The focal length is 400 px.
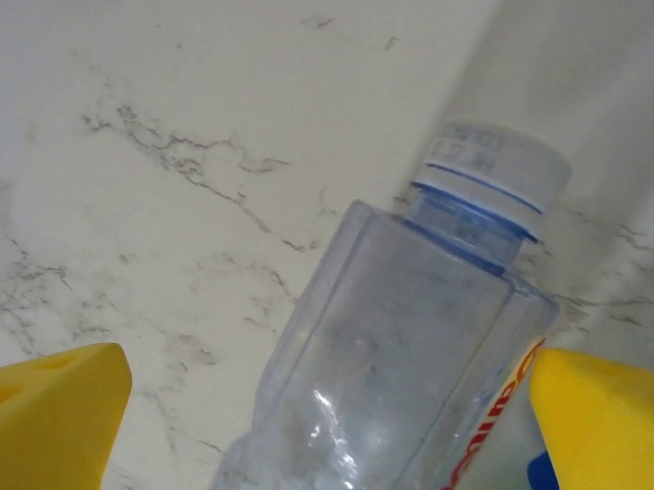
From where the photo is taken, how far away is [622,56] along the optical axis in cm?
11.3

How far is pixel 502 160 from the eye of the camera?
85 millimetres

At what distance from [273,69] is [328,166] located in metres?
0.04

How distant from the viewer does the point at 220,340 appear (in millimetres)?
156

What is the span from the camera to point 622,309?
4.53 inches

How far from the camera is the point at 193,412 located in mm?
161

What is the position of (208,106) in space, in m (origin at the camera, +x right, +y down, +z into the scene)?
(-0.045, -0.052, 0.153)

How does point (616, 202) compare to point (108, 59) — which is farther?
point (108, 59)

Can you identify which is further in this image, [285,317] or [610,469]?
[285,317]

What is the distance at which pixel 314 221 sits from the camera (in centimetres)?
14.2

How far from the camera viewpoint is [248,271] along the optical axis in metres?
0.15

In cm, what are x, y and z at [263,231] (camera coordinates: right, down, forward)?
(-2.3, -0.4, 14.8)

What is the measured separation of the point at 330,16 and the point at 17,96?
0.15m

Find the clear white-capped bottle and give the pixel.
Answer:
[410,337]

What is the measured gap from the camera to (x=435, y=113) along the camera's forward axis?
0.421ft

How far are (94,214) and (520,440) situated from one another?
18.4cm

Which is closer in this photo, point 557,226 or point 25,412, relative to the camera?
point 25,412

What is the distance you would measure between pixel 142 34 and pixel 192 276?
101 millimetres
